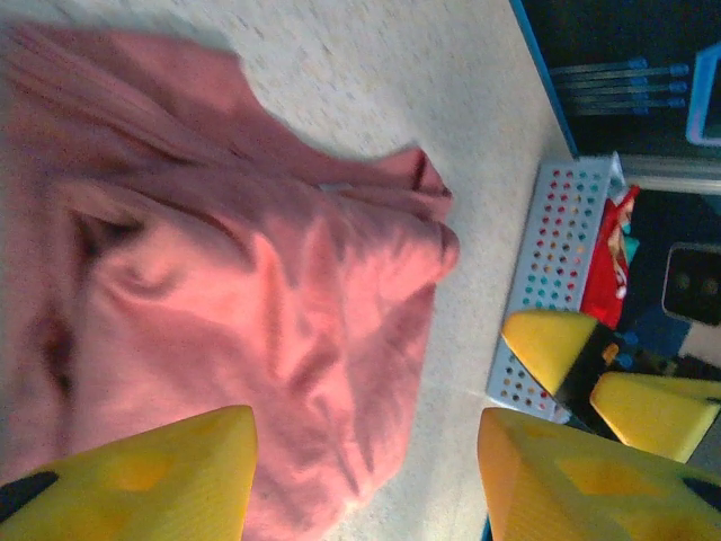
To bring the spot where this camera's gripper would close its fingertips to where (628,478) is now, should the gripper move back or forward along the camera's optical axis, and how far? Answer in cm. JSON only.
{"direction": "back", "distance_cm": 2.7}

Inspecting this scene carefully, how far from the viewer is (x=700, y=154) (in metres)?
0.640

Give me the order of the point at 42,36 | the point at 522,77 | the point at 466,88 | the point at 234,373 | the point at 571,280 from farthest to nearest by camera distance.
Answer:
the point at 571,280 → the point at 522,77 → the point at 466,88 → the point at 234,373 → the point at 42,36

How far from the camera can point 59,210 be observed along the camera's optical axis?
128mm

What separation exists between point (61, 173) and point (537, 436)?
0.477 ft

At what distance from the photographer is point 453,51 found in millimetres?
326

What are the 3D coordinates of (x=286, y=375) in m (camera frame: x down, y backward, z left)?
(0.047, -0.193, 0.033)

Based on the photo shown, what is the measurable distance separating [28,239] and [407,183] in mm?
226

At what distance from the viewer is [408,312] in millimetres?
297

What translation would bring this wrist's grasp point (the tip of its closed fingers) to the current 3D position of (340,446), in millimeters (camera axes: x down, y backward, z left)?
(57, -132, 11)

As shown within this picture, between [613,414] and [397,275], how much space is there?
0.121 m

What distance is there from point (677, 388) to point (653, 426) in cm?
2.0

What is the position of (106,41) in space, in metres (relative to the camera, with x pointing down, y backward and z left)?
(-0.075, -0.143, 0.084)

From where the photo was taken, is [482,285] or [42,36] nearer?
[42,36]

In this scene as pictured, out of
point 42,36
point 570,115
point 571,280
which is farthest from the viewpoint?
point 570,115

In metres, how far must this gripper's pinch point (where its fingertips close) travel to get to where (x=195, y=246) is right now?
0.075

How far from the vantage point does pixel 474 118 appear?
0.378 meters

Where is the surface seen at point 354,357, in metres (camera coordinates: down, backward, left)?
(0.048, -0.241, 0.003)

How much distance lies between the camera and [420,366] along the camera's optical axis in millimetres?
310

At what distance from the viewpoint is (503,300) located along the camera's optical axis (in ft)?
1.757

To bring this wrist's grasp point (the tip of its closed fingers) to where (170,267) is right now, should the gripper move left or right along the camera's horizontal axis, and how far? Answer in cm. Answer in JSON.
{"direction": "left", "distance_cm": 5.7}

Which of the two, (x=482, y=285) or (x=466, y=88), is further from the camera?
(x=482, y=285)

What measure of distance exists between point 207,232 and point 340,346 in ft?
0.289

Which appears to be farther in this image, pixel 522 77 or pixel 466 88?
pixel 522 77

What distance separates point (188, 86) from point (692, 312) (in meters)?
0.277

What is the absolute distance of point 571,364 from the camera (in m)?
0.283

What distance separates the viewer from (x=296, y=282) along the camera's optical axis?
16.5 cm
